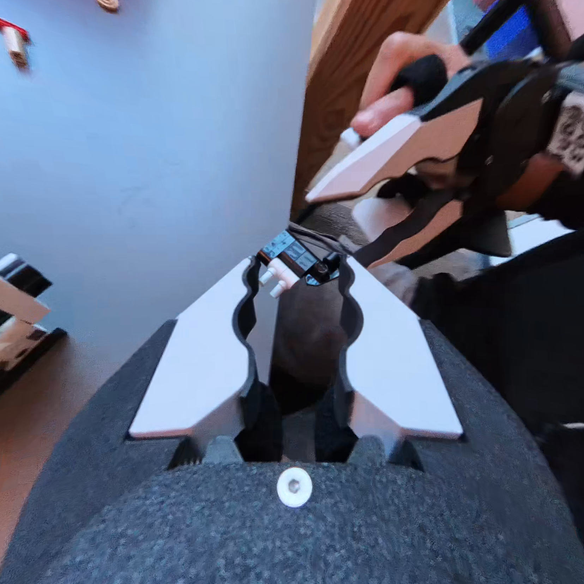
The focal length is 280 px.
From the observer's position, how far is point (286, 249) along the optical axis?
14.4 centimetres

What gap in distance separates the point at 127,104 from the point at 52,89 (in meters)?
0.039

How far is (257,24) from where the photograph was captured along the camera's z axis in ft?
0.853

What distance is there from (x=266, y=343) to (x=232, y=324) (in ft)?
0.323

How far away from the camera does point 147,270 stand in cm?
16.9

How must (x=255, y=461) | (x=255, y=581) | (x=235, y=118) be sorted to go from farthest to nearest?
1. (x=235, y=118)
2. (x=255, y=461)
3. (x=255, y=581)

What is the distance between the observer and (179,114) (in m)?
0.204

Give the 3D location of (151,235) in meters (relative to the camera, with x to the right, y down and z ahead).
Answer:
(-0.085, -0.034, 0.175)

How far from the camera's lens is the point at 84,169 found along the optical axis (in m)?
0.168

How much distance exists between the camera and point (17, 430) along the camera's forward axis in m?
0.130

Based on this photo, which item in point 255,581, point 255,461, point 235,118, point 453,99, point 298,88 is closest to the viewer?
point 255,581

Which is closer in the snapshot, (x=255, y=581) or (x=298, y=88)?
(x=255, y=581)

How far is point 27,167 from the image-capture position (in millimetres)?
157

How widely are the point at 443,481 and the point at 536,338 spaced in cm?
30.4

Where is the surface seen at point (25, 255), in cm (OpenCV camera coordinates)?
(-13.4, -1.8, 14.7)

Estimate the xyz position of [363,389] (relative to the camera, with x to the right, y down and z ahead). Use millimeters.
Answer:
(18, 24, 71)

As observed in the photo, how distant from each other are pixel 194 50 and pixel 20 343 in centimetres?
23.6

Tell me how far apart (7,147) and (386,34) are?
0.693 meters

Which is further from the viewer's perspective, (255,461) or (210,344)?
(255,461)

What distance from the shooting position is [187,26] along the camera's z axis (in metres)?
0.226

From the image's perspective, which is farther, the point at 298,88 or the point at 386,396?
the point at 298,88

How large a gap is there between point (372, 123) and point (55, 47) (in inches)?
7.93

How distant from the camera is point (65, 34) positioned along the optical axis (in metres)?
0.184
